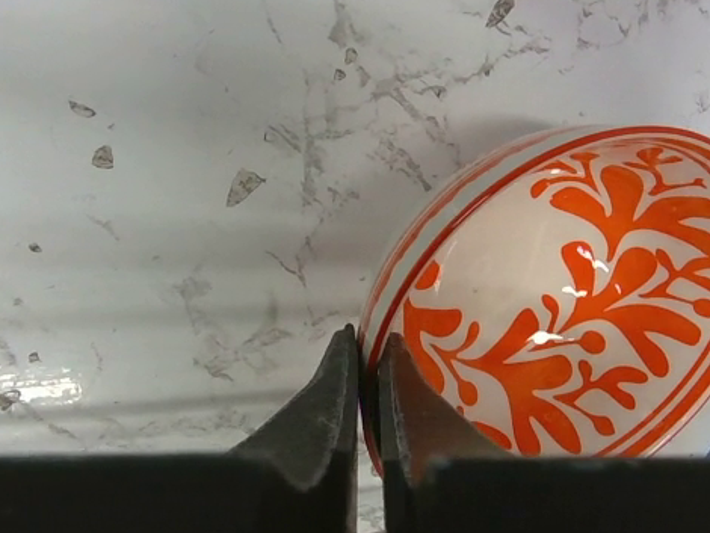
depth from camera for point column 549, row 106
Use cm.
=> 18.0cm or so.
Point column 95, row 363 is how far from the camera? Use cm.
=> Roughly 16.2cm from the viewpoint.
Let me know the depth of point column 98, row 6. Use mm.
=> I'd estimate 125mm.
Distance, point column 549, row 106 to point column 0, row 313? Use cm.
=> Best guess: 16.2cm.
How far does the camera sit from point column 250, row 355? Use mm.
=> It's about 180mm away.
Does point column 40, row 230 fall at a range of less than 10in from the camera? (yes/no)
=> yes
